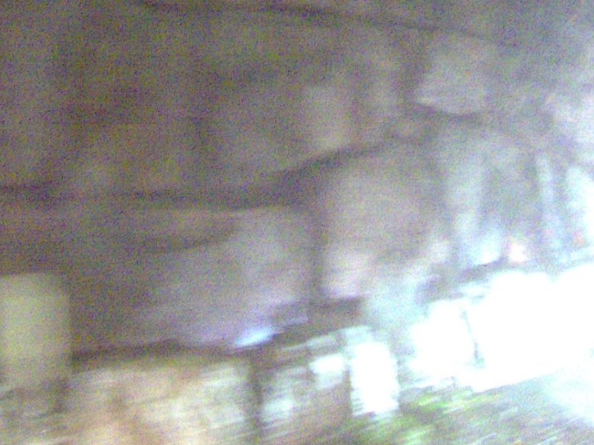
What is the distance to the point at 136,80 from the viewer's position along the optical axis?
3.12 m

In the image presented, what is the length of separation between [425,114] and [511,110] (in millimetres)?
876

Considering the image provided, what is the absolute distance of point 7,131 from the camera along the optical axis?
2683 millimetres

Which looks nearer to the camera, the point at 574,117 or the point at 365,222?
the point at 365,222

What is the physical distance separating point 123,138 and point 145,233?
351 millimetres

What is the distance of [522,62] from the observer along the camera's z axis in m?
5.41

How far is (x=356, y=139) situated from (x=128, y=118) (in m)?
1.42

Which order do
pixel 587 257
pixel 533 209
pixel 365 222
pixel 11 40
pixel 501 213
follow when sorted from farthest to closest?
pixel 587 257 > pixel 533 209 > pixel 501 213 > pixel 365 222 > pixel 11 40

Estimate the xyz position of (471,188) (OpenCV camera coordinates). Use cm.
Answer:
(94, -18, 493)

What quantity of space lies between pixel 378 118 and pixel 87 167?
174 cm

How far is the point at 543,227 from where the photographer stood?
567 centimetres

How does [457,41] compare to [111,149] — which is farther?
[457,41]

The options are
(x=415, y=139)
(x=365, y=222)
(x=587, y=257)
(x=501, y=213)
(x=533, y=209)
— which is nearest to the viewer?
(x=365, y=222)

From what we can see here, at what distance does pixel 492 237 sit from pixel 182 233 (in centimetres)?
239

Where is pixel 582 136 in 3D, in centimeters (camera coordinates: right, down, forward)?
(185, -56, 599)

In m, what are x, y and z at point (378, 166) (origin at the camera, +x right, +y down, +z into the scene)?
(0.38, -0.27, 4.24)

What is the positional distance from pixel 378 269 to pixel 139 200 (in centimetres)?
150

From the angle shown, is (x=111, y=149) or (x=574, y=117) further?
(x=574, y=117)

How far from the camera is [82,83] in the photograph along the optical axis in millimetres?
2966

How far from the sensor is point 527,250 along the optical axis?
17.8ft

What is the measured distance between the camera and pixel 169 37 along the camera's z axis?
3225 millimetres

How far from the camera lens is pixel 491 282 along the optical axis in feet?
16.7

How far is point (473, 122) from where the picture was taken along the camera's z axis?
16.6 feet
